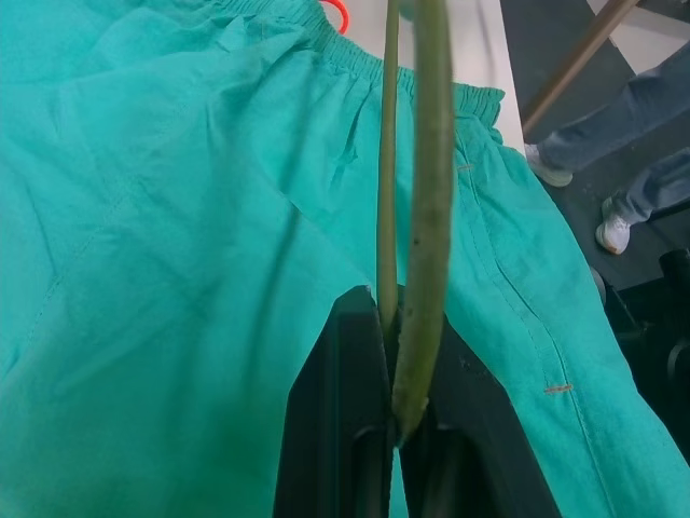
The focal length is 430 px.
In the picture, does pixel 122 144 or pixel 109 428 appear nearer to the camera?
pixel 109 428

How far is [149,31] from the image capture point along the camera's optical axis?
8.80 inches

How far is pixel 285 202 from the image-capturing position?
19.3 cm

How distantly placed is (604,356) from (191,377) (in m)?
0.169

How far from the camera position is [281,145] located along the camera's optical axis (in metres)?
0.212

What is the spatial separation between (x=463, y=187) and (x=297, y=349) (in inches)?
5.37

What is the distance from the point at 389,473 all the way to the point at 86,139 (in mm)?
185

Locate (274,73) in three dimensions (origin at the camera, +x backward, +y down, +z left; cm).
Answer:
(-23.2, -10.3, 3.9)

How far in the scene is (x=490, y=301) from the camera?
0.191m

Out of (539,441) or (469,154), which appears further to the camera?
(469,154)

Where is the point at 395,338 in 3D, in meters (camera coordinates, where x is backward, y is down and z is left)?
(-0.075, 0.014, -0.009)

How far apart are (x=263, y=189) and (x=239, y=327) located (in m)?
0.068

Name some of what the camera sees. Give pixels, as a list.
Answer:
- wire bend (415,325)

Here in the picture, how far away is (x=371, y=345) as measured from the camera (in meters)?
0.069

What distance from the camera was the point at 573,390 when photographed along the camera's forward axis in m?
0.172

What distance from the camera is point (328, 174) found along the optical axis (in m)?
0.215

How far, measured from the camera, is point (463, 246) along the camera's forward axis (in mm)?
209

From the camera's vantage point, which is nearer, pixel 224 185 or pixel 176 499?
pixel 176 499
